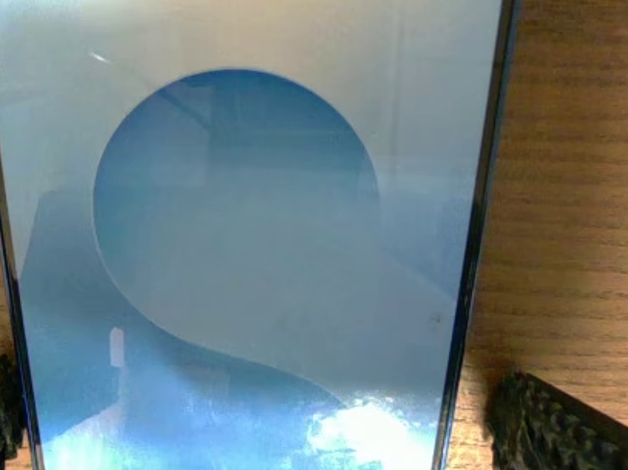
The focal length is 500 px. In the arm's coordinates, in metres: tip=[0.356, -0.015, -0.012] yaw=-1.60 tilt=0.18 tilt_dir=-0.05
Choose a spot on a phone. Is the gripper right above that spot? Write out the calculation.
Phone: at (243, 94)
Where the gripper would land: (253, 401)
Error right in the picture ≈ -0.002 m
Error up in the picture ≈ 0.057 m
Picture right, in the arm's axes = (cos(yaw), sin(yaw)) = (cos(-1.60), sin(-1.60)) = (-0.029, -1.000)
Picture up, in the arm's axes = (-sin(yaw), cos(yaw)) = (1.000, -0.029)
Move = error right × picture right + error up × picture up = -0.002 × (-0.029, -1.000) + 0.057 × (1.000, -0.029) = (0.057, 0.000) m
New position = tip + move = (0.356, -0.015) + (0.057, 0.000) = (0.413, -0.015) m
Distance to move = √(0.057² + 0.000²) = 0.057 m
Lined up (within 0.02 m)? 0.057 ≥ 0.02, so no
